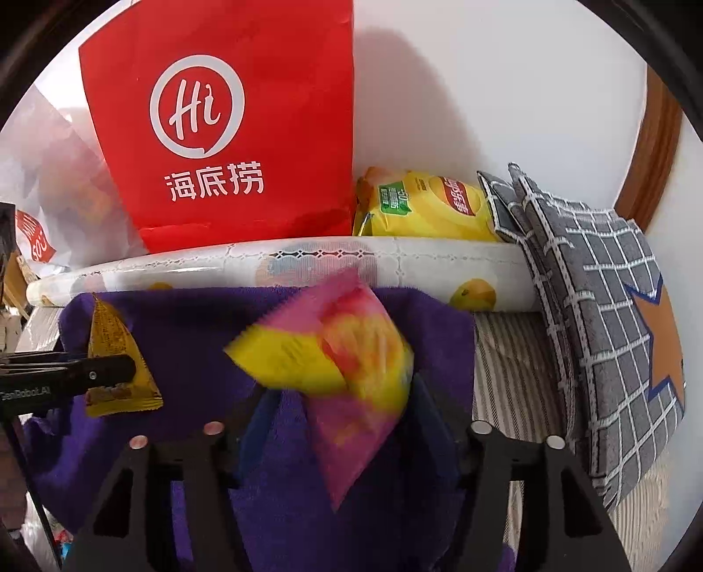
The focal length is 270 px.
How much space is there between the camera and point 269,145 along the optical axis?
0.155 m

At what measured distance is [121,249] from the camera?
0.227m

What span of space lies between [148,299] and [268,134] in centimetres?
15.7

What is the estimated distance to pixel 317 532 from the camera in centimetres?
10.9

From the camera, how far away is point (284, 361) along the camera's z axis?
92 millimetres

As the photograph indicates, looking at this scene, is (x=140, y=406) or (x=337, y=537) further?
(x=140, y=406)

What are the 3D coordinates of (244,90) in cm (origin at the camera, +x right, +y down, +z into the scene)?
(-6.6, -13.7, 12.2)

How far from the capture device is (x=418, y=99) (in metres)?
0.221

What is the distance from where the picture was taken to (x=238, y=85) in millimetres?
118

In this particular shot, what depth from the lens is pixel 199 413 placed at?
15.2cm

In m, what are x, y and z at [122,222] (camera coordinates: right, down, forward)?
(-0.257, -0.096, 0.218)

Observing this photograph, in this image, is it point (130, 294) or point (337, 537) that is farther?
point (130, 294)

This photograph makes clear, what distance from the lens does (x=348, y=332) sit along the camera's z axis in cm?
10.0

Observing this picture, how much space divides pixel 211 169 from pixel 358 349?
17.6cm

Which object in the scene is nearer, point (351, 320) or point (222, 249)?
point (351, 320)

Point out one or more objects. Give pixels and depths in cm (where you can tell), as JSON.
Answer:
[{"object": "yellow chip bag", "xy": [431, 206], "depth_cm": 22.9}, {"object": "red paper bag", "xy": [229, 131], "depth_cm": 14.5}, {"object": "grey checked cushion", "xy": [606, 308]}, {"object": "rolled patterned sheet", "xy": [307, 263], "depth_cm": 17.9}]

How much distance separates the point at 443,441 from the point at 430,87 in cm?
31.3

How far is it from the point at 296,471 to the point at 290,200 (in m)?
0.184
